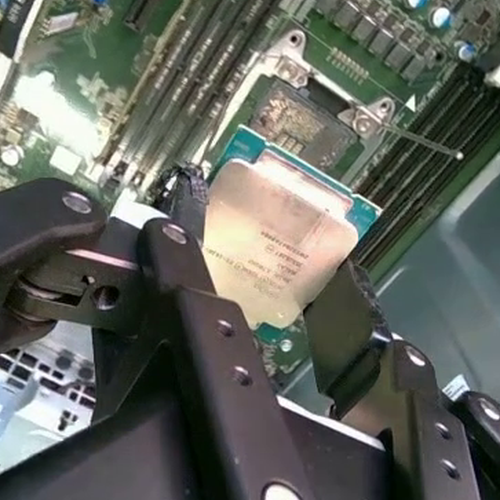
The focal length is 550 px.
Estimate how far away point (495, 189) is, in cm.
27.9
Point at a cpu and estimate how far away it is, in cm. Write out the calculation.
Location: (284, 233)
Opposite edges: (208, 199), (330, 276)
Apparent size = √((330 - 208)² + (276 - 199)²) = 144 px
True size ≈ 4.2 cm
Depth = focal length · true size / apparent size = 550 · 4.2 / 144 = 16.0 cm
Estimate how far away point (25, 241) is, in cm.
9.1
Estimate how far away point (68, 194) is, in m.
0.109
